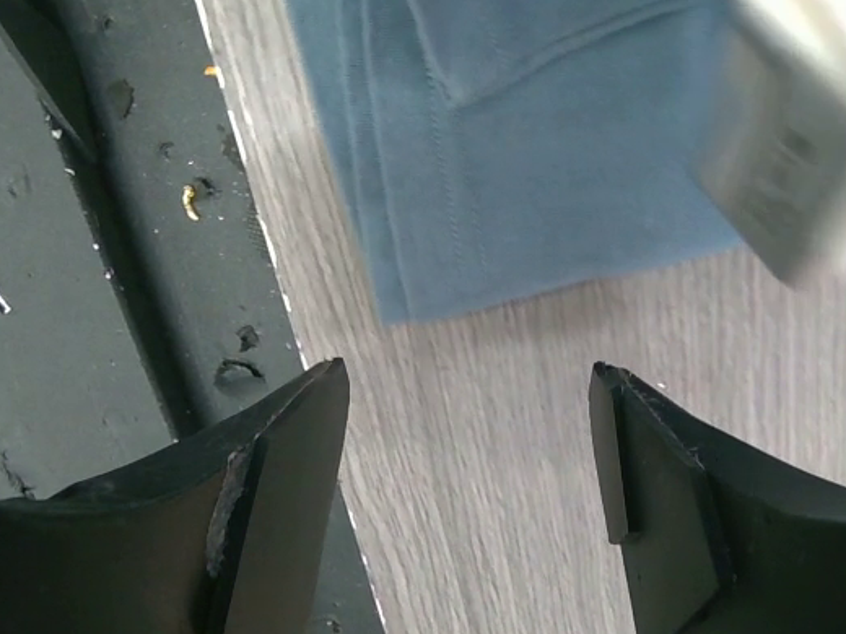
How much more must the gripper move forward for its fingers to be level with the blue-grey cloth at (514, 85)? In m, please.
0.069
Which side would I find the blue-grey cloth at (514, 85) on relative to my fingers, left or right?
right
